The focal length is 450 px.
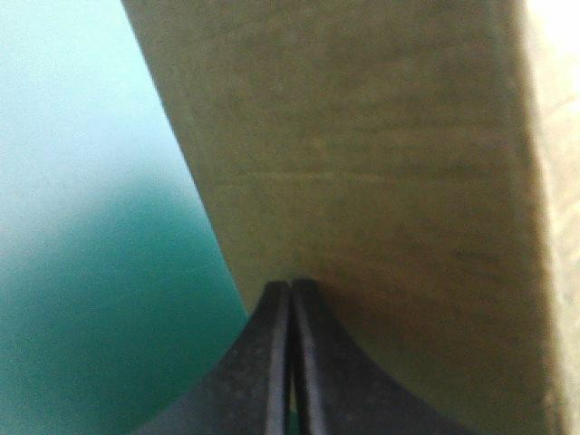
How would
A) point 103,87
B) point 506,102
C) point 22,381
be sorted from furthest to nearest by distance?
point 103,87 > point 22,381 > point 506,102

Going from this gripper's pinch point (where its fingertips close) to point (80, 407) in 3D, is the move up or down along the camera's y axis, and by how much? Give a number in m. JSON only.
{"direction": "down", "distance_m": 0.095}

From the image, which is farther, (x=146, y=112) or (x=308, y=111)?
(x=146, y=112)

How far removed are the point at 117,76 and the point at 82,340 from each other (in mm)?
218

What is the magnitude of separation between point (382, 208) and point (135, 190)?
0.29m

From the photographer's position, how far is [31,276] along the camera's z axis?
282 millimetres

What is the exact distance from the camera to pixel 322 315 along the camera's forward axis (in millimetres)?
95

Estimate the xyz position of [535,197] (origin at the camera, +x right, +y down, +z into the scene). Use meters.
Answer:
(0.036, 0.000, 0.065)

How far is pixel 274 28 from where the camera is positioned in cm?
9.0

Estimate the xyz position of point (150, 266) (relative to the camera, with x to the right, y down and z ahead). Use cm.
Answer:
(-10.0, 5.3, 33.2)

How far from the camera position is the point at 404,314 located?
98 millimetres

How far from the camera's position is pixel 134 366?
0.30m

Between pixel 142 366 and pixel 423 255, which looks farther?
pixel 142 366

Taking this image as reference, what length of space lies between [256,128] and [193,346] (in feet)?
0.85

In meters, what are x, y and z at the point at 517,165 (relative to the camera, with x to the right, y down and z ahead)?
(0.033, -0.004, 0.064)

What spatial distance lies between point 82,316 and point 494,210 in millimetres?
285

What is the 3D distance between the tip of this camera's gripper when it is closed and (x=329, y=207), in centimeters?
3.5

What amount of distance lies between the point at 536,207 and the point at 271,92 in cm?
5.8

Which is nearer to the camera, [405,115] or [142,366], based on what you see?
[405,115]

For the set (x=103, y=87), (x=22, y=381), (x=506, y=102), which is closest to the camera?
(x=506, y=102)

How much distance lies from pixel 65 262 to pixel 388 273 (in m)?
0.26

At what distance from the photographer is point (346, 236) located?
10.1 centimetres

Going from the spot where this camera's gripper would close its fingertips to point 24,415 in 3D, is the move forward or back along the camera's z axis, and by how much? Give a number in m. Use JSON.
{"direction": "forward", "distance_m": 0.132}

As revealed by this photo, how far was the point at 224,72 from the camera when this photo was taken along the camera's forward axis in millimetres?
110

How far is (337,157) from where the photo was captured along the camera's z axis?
92 mm

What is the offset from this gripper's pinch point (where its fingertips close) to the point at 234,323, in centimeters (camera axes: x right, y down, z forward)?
(-4.3, 6.9, 23.4)

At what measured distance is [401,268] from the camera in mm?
92
